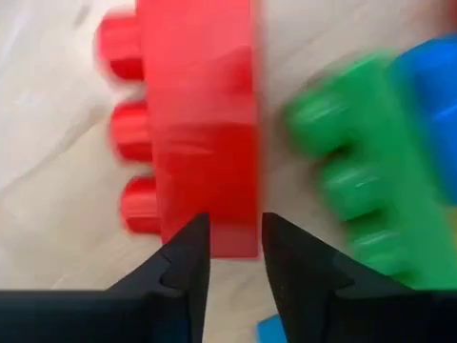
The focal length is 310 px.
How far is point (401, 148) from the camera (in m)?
0.116
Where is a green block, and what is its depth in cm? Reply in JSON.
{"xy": [348, 117], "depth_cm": 11.6}
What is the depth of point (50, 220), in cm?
15.8
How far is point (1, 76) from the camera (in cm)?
13.9
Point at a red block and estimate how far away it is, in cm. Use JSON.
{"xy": [177, 46], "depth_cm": 9.8}
